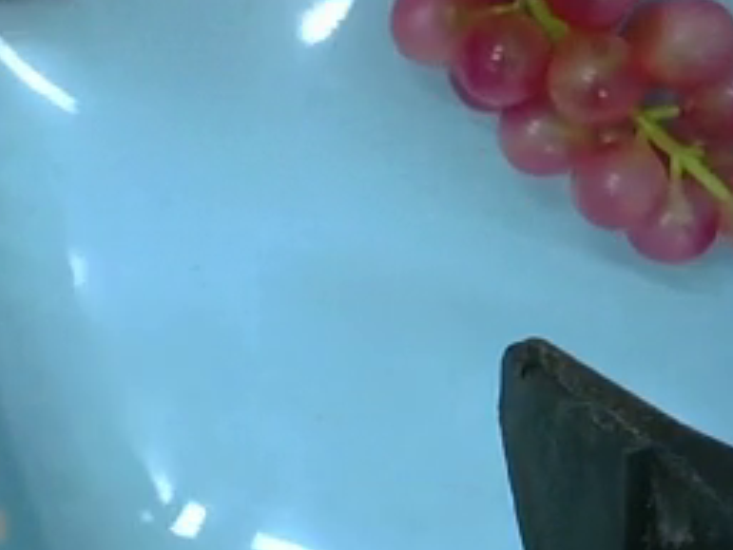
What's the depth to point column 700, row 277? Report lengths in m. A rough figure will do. 0.26 m
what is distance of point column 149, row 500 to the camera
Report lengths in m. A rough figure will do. 0.27 m
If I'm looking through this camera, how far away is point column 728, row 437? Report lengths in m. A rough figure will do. 0.26 m
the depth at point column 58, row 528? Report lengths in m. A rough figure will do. 0.27 m
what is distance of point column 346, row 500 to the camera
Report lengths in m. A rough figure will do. 0.27 m
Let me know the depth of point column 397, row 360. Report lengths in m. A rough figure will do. 0.26 m
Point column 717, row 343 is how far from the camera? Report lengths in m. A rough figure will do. 0.26 m
